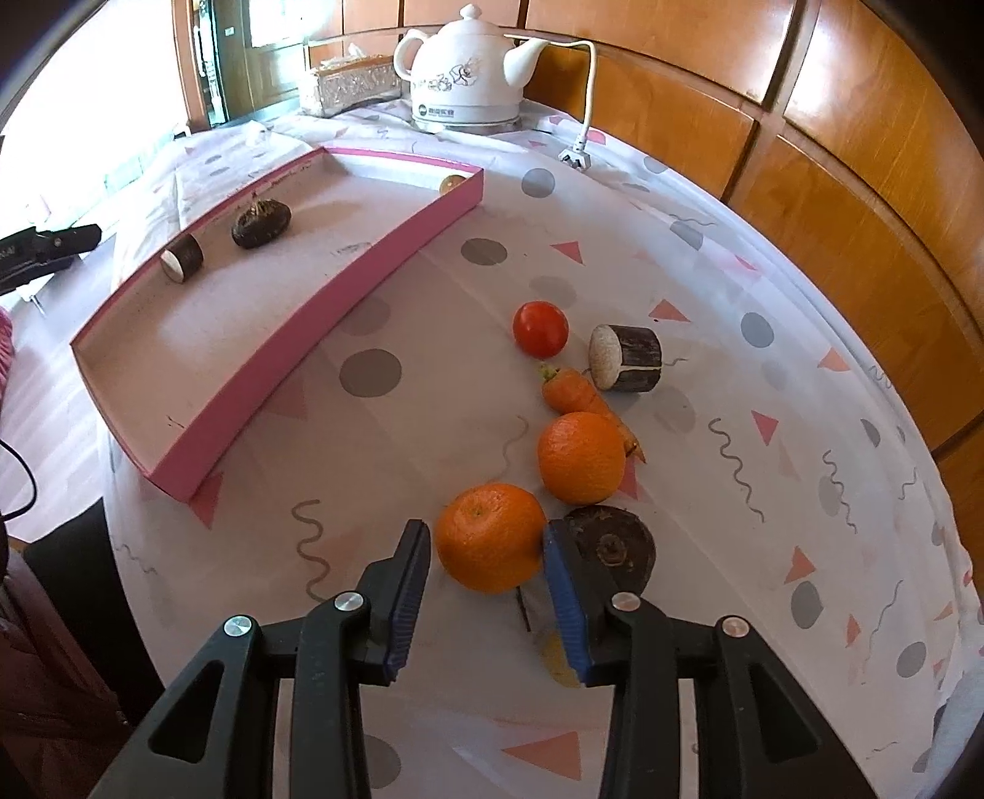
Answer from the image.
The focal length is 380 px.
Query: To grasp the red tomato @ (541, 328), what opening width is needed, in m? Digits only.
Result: 0.028
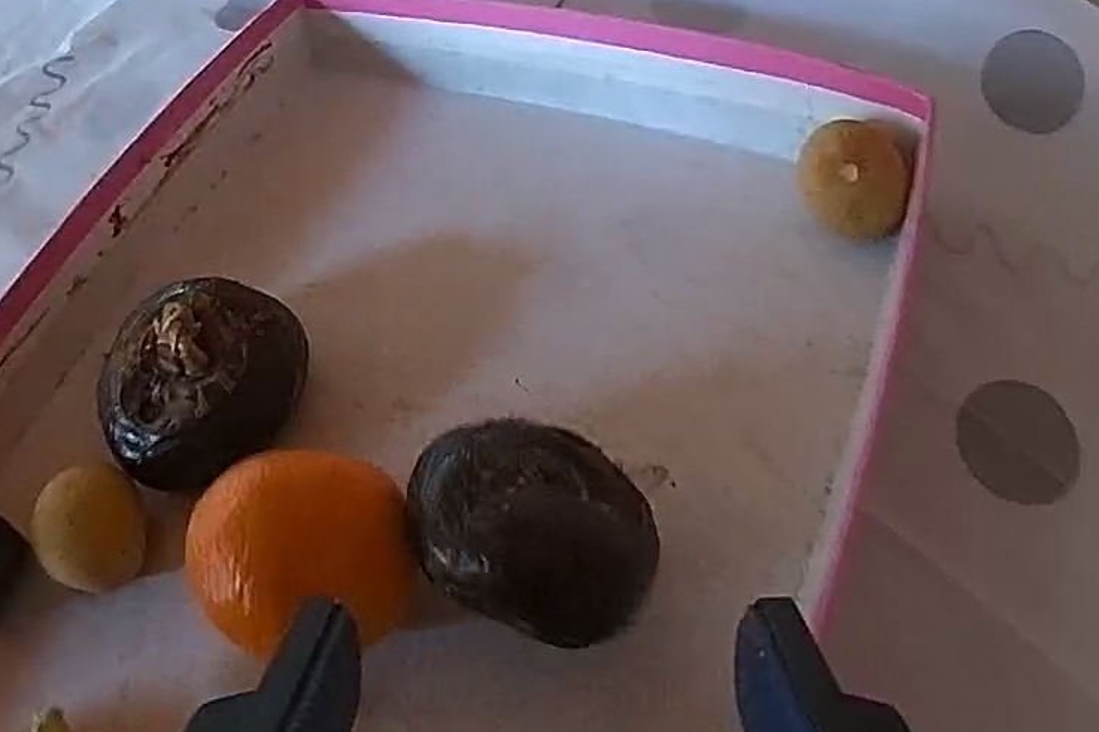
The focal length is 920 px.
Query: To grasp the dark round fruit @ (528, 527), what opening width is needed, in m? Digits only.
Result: 0.043
